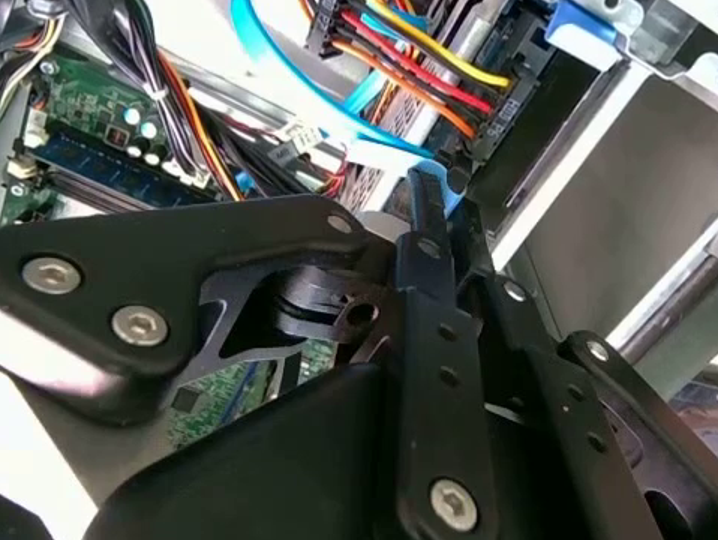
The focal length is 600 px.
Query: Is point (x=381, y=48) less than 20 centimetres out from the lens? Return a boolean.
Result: True
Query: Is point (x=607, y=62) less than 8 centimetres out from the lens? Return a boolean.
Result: False
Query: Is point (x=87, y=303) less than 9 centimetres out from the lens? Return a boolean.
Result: True
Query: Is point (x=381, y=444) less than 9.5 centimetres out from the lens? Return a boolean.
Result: True
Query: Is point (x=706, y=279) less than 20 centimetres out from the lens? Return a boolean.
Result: True
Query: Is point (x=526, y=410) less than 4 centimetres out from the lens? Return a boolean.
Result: False
